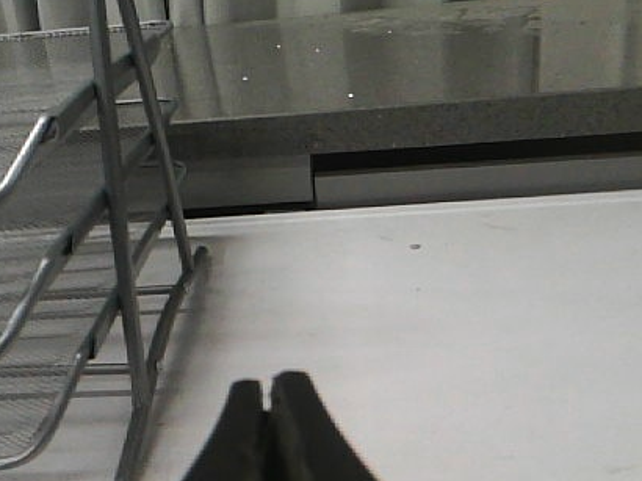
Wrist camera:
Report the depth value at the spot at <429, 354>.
19.1 inches.
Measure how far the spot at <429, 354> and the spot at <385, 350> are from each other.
1.1 inches.
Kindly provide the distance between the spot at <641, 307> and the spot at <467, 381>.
5.6 inches.
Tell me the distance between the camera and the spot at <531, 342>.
19.3 inches.
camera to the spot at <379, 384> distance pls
18.1 inches.
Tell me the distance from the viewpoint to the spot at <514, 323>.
20.2 inches.
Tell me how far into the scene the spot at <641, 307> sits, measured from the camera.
20.4 inches.
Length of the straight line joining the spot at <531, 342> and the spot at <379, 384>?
4.0 inches.
